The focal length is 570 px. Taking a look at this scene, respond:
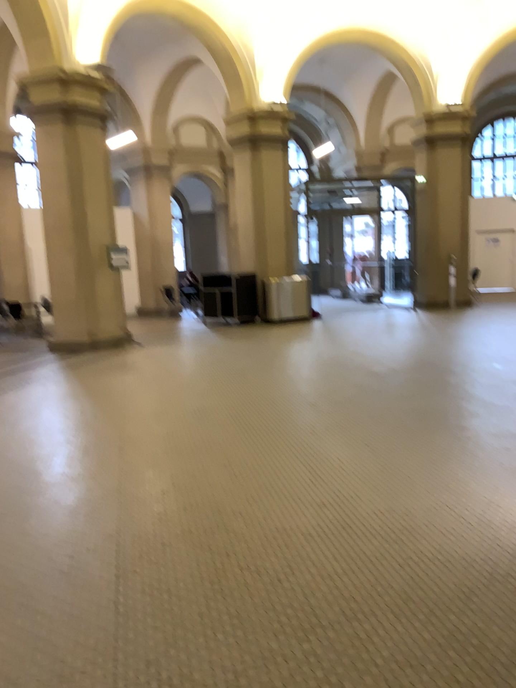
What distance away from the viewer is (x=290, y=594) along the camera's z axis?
2.57 meters

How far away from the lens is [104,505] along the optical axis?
360 centimetres

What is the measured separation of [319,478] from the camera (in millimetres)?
3865

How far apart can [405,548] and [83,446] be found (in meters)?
2.84

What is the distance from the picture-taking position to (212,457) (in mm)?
4367

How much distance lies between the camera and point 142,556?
296 centimetres

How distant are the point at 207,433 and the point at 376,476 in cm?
164

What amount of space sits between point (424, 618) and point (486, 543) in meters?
0.74

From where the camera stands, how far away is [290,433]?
190 inches

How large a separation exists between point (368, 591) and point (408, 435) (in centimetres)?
219

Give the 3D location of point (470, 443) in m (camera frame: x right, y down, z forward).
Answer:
(1.60, 0.77, 4.35)

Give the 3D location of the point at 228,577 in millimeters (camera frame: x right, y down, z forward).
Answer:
(-145, 1119, 2719)

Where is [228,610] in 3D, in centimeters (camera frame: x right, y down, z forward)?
(-13, 116, 248)

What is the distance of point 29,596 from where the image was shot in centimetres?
265

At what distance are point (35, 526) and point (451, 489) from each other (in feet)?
8.32

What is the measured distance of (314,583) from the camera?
8.66ft

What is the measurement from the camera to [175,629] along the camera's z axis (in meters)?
2.37
